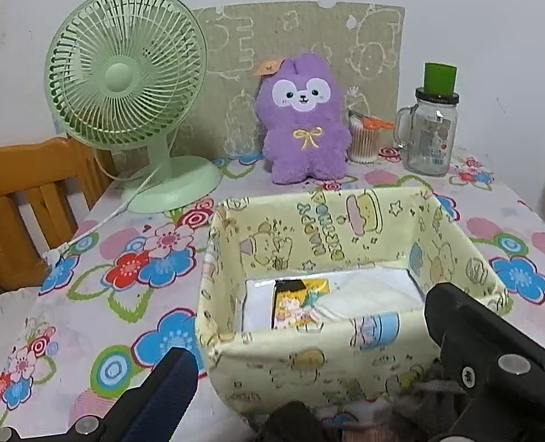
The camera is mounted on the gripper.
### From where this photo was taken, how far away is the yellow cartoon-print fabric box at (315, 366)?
about 19.1 centimeters

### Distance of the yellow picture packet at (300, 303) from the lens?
about 28.5 centimeters

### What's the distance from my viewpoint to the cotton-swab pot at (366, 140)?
about 57.2 centimeters

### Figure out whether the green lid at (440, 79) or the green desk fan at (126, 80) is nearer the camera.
the green desk fan

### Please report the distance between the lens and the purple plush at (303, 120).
about 51.6 centimeters

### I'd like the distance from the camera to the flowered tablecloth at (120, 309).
about 34.2 centimeters

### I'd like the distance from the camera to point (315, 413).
about 23.0 centimeters

